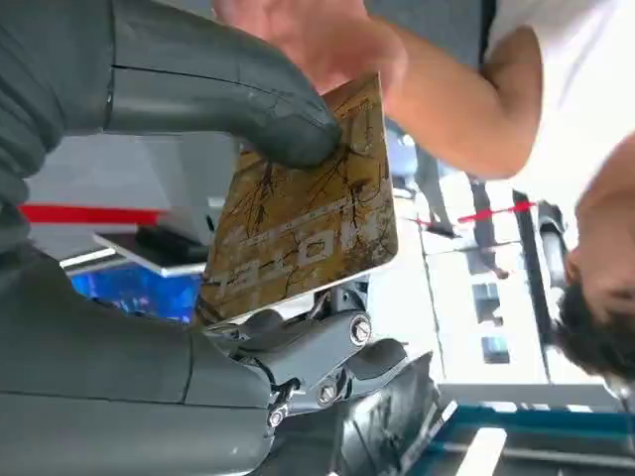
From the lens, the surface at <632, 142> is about 0.531 m away.
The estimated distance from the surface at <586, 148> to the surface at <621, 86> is 0.077 m.
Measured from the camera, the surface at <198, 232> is 1.185 m away.
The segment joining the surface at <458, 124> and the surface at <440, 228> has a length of 3.133 m.
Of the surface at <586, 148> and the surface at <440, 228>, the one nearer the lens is the surface at <586, 148>.
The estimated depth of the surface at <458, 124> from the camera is 0.511 m.
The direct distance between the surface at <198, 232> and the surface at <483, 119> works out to 0.861 m.
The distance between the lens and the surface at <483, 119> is 0.516 m.
